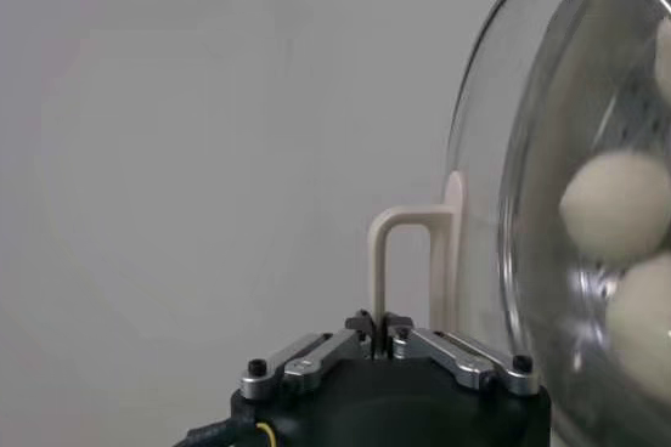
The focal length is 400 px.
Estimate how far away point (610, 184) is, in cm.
26.5
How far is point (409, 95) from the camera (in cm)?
52.8
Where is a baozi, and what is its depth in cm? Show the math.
Position in the image: (616, 204)
Edges: (599, 259), (634, 153)
Size in the image = √((634 − 599)² + (259 − 153)²) = 112 px
Real size ≈ 7.6 cm
Distance from the camera = focal length × real size / size in the image = 400 × 7.6 / 112 = 27.1 cm
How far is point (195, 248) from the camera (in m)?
0.533
